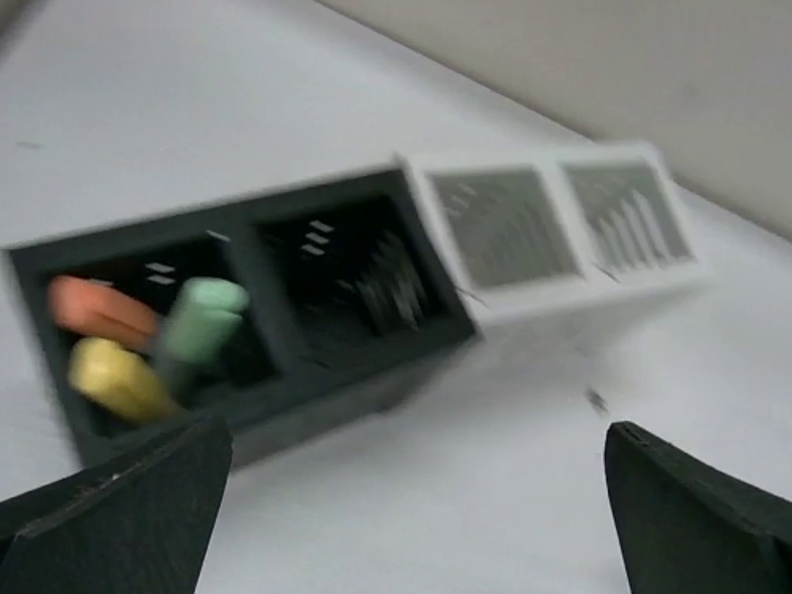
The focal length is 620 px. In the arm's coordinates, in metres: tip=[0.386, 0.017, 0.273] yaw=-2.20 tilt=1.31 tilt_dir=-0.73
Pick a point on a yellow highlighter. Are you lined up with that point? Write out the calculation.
Yellow highlighter: pixel (110, 374)
Where the gripper would land if lowered straight down: (277, 547)
Gap right in the picture ≈ -0.088 m
Gap up in the picture ≈ 0.047 m
Picture right, in the arm's axes = (cos(yaw), sin(yaw)) = (cos(-2.20), sin(-2.20)) = (-0.589, -0.808)
Picture up, in the arm's axes = (-sin(yaw), cos(yaw)) = (0.808, -0.589)
Move = gap right · picture right + gap up · picture up = -0.088 · (-0.589, -0.808) + 0.047 · (0.808, -0.589) = (0.090, 0.043) m
New position = tip + move = (0.386, 0.017) + (0.090, 0.043) = (0.476, 0.060) m
Length of the move = √(0.090² + 0.043²) = 0.100 m
Lined up (within 0.02 m)? 0.100 ≥ 0.02, so no
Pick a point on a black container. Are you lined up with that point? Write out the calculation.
Black container: pixel (321, 354)
Where the gripper would land if lowered straight down: (277, 547)
Gap right in the picture ≈ -0.004 m
Gap up in the picture ≈ 0.071 m
Picture right, in the arm's axes = (cos(yaw), sin(yaw)) = (cos(-2.20), sin(-2.20)) = (-0.589, -0.808)
Picture up, in the arm's axes = (-sin(yaw), cos(yaw)) = (0.808, -0.589)
Move = gap right · picture right + gap up · picture up = -0.004 · (-0.589, -0.808) + 0.071 · (0.808, -0.589) = (0.060, -0.039) m
New position = tip + move = (0.386, 0.017) + (0.060, -0.039) = (0.446, -0.022) m
Length of the move = √(0.060² + (-0.039)²) = 0.072 m
Lined up (within 0.02 m)? 0.072 ≥ 0.02, so no
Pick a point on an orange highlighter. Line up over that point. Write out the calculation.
Orange highlighter: pixel (91, 310)
Where the gripper would land if lowered straight down: (277, 547)
Gap right in the picture ≈ -0.101 m
Gap up in the picture ≈ 0.075 m
Picture right, in the arm's axes = (cos(yaw), sin(yaw)) = (cos(-2.20), sin(-2.20)) = (-0.589, -0.808)
Picture up, in the arm's axes = (-sin(yaw), cos(yaw)) = (0.808, -0.589)
Move = gap right · picture right + gap up · picture up = -0.101 · (-0.589, -0.808) + 0.075 · (0.808, -0.589) = (0.120, 0.037) m
New position = tip + move = (0.386, 0.017) + (0.120, 0.037) = (0.506, 0.054) m
Length of the move = √(0.120² + 0.037²) = 0.126 m
Already lined up (within 0.02 m)? 0.126 ≥ 0.02, so no
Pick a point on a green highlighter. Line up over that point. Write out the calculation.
Green highlighter: pixel (205, 318)
Where the gripper would land if lowered straight down: (277, 547)
Gap right in the picture ≈ -0.057 m
Gap up in the picture ≈ 0.080 m
Picture right, in the arm's axes = (cos(yaw), sin(yaw)) = (cos(-2.20), sin(-2.20)) = (-0.589, -0.808)
Picture up, in the arm's axes = (-sin(yaw), cos(yaw)) = (0.808, -0.589)
Move = gap right · picture right + gap up · picture up = -0.057 · (-0.589, -0.808) + 0.080 · (0.808, -0.589) = (0.098, -0.001) m
New position = tip + move = (0.386, 0.017) + (0.098, -0.001) = (0.484, 0.016) m
Length of the move = √(0.098² + (-0.001)²) = 0.098 m
Already lined up (within 0.02 m)? 0.098 ≥ 0.02, so no
